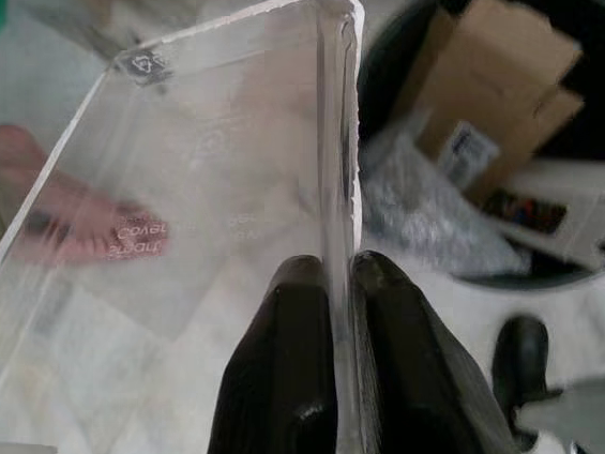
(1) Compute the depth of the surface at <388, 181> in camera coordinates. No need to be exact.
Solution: 39 cm.
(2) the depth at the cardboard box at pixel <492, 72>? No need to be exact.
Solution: 41 cm.
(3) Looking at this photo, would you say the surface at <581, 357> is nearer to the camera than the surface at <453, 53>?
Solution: No.
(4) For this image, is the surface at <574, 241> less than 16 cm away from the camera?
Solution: No.
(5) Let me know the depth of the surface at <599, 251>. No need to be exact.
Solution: 36 cm.
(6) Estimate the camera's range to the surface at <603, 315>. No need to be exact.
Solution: 63 cm.
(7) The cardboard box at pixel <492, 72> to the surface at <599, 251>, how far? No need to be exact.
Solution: 19 cm.
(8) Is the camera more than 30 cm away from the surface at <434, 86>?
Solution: Yes.
